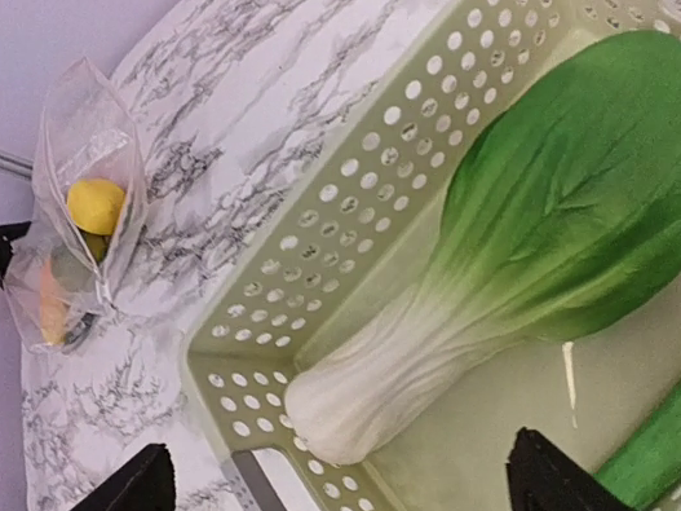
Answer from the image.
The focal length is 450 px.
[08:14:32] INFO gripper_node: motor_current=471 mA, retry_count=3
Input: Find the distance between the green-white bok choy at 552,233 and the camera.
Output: Depth: 14.2 cm.
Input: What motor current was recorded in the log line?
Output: The recorded motor current was 471 mA.
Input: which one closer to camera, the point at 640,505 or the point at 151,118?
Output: The point at 640,505, I think.
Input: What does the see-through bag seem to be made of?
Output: Clear plastic.
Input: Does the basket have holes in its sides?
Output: Yes, many round ones.
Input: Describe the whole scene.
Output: A leafy vegetable with a pale stalk and green leaves lies in a light green basket with round holes, next to part of another green item. The basket sits on a white surface with grey marbling. A clear bag holding a yellow item and an orange item is off to the left, and dark gripper tips show along the bottom edge.
